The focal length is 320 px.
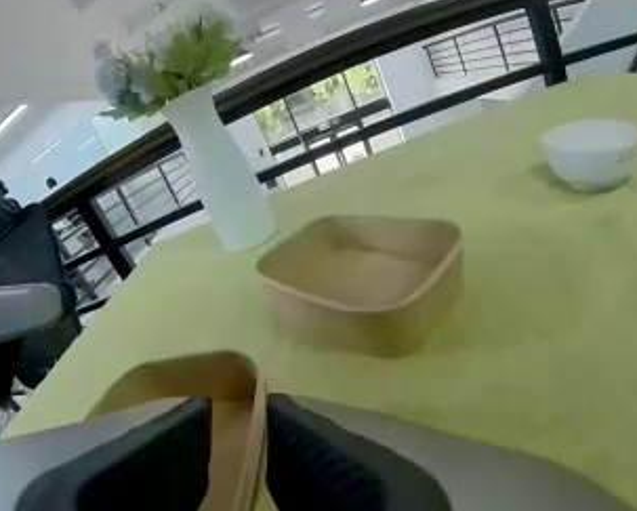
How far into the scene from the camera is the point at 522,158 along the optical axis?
1.270 feet

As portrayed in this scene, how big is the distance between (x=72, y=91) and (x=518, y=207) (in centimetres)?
455.6

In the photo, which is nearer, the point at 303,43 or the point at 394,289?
the point at 394,289

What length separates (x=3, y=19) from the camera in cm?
172.9

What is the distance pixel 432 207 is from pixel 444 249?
0.13m

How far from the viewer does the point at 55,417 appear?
0.790 feet

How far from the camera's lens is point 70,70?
9.205 feet

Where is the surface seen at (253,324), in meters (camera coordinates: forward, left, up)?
(0.294, 0.060, -0.066)

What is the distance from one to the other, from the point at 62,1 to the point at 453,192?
5.07m

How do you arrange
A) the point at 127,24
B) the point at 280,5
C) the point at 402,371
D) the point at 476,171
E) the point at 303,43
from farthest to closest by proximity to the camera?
the point at 303,43, the point at 280,5, the point at 127,24, the point at 476,171, the point at 402,371

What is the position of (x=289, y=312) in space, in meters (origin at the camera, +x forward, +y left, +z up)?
(0.260, 0.023, -0.047)

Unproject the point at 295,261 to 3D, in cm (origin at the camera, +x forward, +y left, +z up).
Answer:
(32.3, 2.3, -0.6)

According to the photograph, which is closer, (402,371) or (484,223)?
(402,371)

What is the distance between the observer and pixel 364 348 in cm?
21.9

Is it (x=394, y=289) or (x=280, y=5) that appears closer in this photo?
(x=394, y=289)

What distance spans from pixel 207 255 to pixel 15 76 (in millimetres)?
3707

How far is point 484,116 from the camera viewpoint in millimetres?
605

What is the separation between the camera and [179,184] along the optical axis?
15.073ft

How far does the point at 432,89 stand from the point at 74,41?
5862mm

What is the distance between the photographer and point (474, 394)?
0.556 feet

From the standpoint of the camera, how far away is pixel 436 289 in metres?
0.20

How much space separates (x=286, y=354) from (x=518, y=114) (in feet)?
1.99

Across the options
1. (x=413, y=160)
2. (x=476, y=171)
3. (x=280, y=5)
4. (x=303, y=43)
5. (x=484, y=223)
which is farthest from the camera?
(x=303, y=43)
